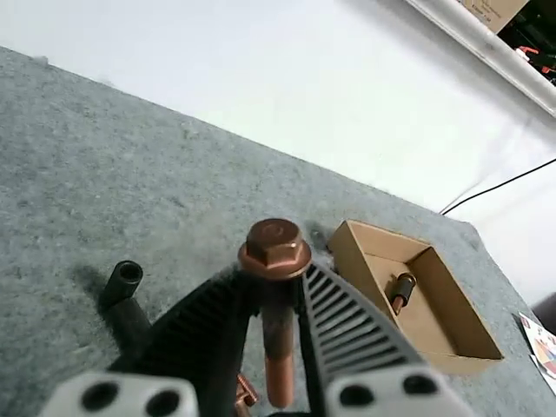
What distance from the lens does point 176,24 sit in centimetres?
40.4

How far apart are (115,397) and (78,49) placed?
417 mm

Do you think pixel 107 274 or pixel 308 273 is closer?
pixel 308 273

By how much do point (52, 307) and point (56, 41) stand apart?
28.7cm

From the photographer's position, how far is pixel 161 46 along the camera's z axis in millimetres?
415

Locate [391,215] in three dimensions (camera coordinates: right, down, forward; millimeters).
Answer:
(173, 11, 593)

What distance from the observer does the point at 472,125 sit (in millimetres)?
587

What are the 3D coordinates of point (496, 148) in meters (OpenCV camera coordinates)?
(0.352, -0.097, 0.633)

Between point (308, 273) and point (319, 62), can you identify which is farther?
point (319, 62)

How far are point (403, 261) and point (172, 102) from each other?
0.344 meters

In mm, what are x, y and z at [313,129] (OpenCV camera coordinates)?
(49, -106, 530)

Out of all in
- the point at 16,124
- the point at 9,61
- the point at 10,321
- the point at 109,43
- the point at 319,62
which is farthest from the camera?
the point at 319,62

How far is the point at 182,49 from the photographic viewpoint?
42.1 cm

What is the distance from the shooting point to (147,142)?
395 mm

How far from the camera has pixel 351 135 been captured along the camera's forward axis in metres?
0.552

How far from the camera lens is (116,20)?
389 millimetres

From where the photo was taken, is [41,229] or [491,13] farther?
[491,13]

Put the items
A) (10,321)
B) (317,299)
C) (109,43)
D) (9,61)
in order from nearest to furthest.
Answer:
1. (317,299)
2. (10,321)
3. (9,61)
4. (109,43)

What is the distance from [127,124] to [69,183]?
0.377ft

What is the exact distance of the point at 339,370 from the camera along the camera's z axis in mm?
82

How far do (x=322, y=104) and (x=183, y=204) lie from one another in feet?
0.804

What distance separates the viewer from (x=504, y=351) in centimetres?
48.8

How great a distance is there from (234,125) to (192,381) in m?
0.441
